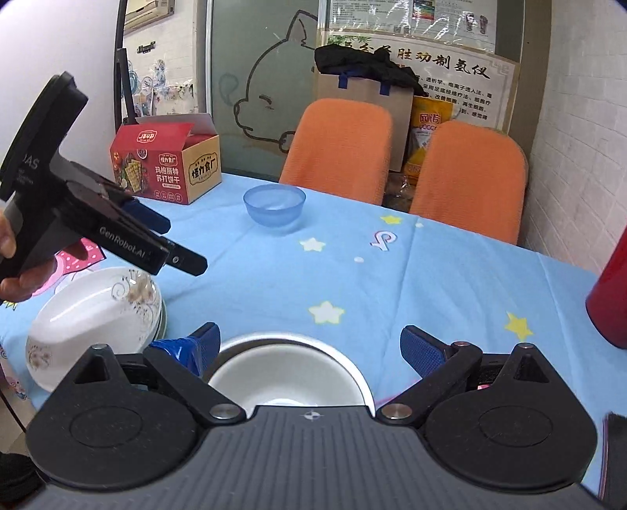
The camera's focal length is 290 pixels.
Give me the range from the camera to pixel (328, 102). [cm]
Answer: 90 centimetres
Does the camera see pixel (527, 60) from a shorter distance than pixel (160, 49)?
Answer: yes
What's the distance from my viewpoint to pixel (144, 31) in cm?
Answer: 144 centimetres
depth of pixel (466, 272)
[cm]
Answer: 39 centimetres
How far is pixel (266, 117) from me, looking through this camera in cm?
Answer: 152 centimetres
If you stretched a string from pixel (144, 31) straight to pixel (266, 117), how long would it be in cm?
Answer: 136 centimetres
